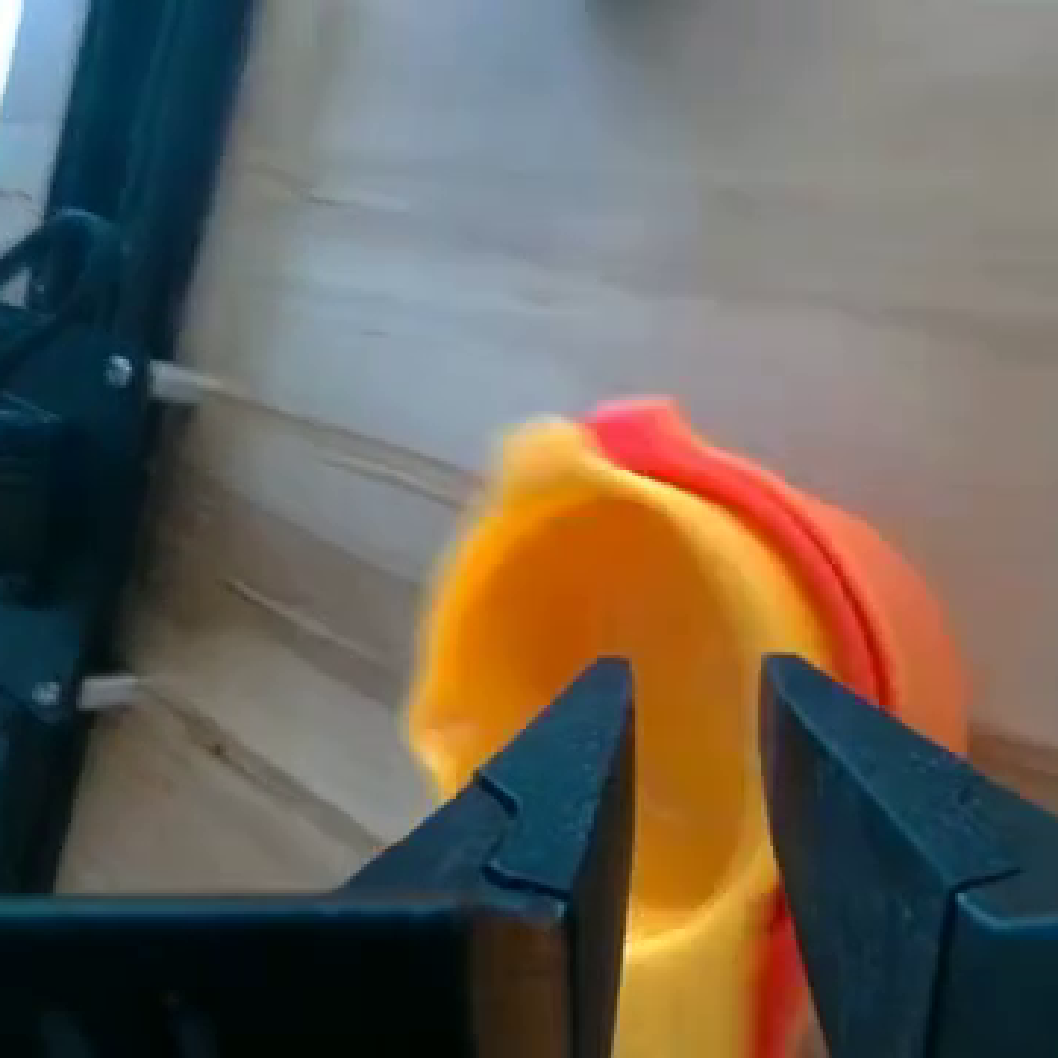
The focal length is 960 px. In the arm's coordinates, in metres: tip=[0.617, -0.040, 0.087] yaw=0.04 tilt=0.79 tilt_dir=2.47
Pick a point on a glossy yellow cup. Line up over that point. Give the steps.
Glossy yellow cup: pixel (601, 568)
Where the gripper would land: (932, 679)
Gap right in the image ≈ -0.038 m
Gap up in the image ≈ 0.019 m
Image right, in the arm's axes = (cos(yaw), sin(yaw)) = (cos(0.04), sin(0.04)) = (0.999, 0.040)
Image up, in the arm's axes = (-sin(yaw), cos(yaw)) = (-0.040, 0.999)
Move = gap right × image right + gap up × image up = -0.038 × (0.999, 0.040) + 0.019 × (-0.040, 0.999) = (-0.039, 0.017) m
Target = tip + move = (0.617, -0.040) + (-0.039, 0.017) = (0.578, -0.023) m
Length of the move = √((-0.039)² + 0.017²) = 0.043 m
Lined up before moving (within 0.02 m)? 0.043 ≥ 0.02, so no
